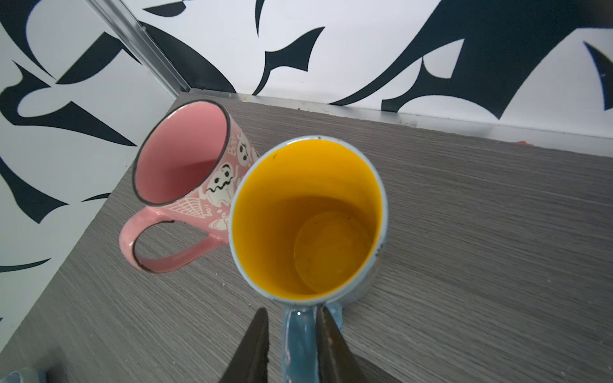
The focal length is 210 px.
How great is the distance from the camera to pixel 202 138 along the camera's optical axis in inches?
7.65

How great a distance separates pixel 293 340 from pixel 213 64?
0.407 metres

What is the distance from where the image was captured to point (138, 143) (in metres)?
0.445

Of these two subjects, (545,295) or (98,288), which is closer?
(545,295)

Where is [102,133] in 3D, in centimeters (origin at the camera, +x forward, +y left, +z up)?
(39.1, 34.7, 10.3)

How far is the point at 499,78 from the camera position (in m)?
0.197

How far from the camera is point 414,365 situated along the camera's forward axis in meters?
0.159

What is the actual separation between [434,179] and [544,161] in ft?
0.279

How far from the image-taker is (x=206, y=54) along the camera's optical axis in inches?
14.05

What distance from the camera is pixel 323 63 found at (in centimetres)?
26.8

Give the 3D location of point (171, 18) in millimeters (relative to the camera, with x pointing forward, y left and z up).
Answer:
(323, 182, 248)

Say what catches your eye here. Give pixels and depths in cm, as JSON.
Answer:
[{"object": "pink mug", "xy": [185, 155], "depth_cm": 20.0}]

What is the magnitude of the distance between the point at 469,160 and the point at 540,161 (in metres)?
0.050

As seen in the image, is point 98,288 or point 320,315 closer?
point 320,315

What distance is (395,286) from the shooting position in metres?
0.183

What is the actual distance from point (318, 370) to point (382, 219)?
0.218 feet

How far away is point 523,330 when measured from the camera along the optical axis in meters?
0.149

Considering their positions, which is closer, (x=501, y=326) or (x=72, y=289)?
(x=501, y=326)
